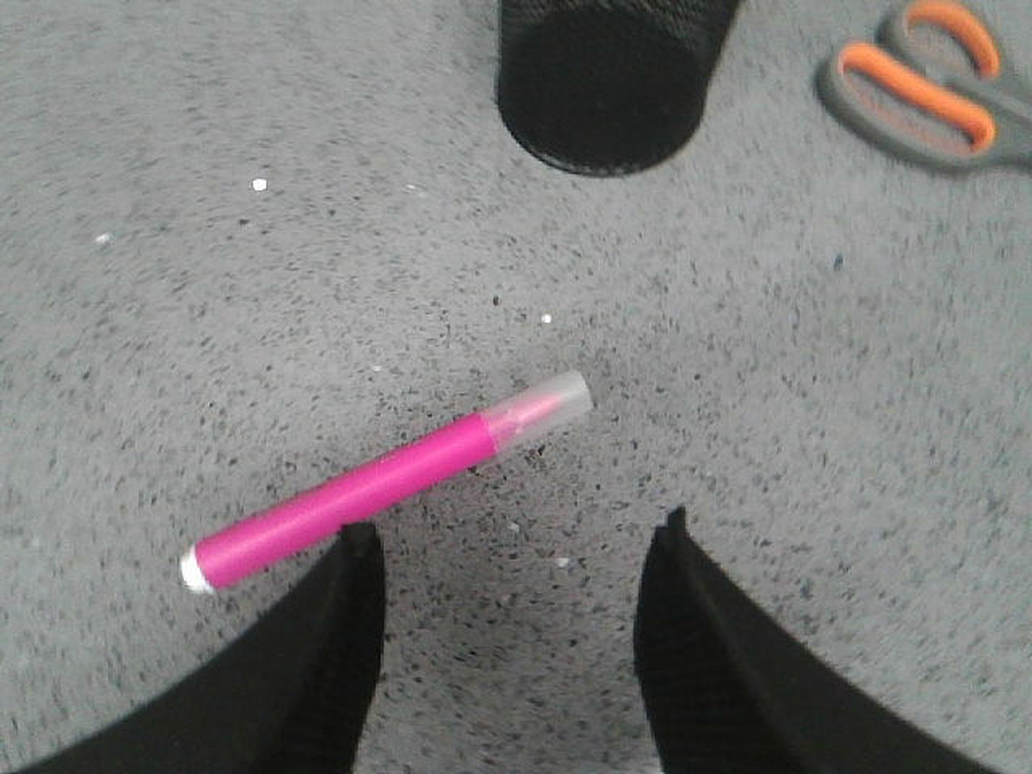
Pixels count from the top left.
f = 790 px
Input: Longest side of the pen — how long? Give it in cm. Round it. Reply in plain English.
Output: close to 13 cm
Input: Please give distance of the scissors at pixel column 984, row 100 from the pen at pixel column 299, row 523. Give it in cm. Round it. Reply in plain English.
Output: ~30 cm
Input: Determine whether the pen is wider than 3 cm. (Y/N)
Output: N
